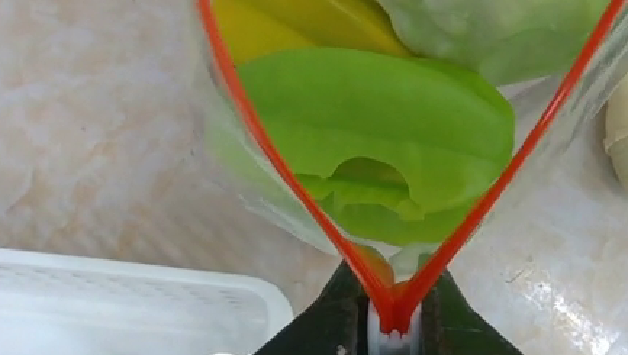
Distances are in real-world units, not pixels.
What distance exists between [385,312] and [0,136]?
1.027ft

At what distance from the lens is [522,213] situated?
34.3cm

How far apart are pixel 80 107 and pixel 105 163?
35 millimetres

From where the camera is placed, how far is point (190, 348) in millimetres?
327

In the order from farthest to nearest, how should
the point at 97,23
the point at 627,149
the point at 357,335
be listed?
the point at 97,23, the point at 627,149, the point at 357,335

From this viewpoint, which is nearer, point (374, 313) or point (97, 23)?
point (374, 313)

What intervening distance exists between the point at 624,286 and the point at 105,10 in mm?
336

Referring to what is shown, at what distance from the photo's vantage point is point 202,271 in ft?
1.102

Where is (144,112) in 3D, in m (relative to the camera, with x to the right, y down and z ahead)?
(-0.093, -0.036, 0.363)

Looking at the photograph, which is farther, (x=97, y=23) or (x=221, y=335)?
(x=97, y=23)

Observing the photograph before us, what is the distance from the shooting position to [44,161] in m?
0.357

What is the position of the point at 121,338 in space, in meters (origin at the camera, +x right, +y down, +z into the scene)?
(-0.096, 0.082, 0.330)

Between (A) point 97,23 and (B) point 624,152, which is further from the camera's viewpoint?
(A) point 97,23

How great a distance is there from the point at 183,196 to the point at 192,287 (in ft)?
0.170

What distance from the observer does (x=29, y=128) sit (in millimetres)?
362

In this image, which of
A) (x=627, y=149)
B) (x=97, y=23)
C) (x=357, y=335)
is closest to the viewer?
(x=357, y=335)

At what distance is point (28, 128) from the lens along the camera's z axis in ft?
1.187

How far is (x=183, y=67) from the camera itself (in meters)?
0.370

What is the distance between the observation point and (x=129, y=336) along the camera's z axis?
32.9 cm

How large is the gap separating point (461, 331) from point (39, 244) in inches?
11.84

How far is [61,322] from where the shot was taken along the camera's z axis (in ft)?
1.090

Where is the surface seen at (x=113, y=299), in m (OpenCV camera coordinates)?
(-0.101, 0.062, 0.333)

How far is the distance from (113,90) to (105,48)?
0.027 metres
